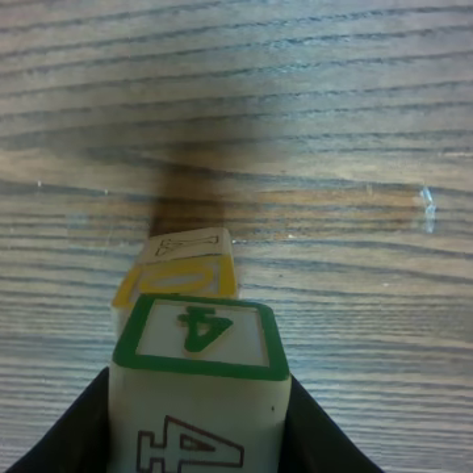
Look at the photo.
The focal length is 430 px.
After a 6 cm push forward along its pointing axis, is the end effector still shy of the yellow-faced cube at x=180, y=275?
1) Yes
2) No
2
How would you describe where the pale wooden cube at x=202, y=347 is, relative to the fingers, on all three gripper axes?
0.1 cm to the left, then 1.9 cm up, then 0.9 cm back
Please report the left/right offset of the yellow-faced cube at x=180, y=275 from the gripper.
0.8 cm to the left
